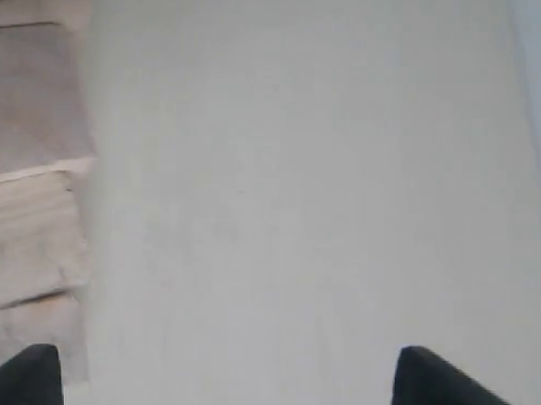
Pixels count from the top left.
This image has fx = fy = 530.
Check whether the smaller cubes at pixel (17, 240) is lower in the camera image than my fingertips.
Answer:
no
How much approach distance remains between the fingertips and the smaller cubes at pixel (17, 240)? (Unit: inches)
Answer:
4.2 in
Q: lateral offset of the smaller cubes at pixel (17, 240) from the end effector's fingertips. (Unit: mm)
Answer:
left 84 mm
